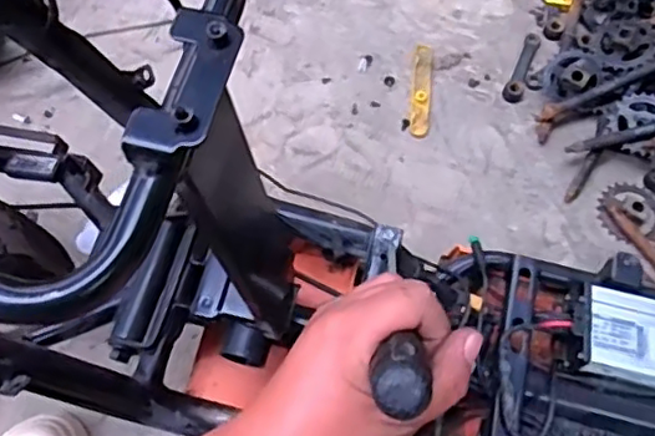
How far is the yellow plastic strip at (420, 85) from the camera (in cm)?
107.3
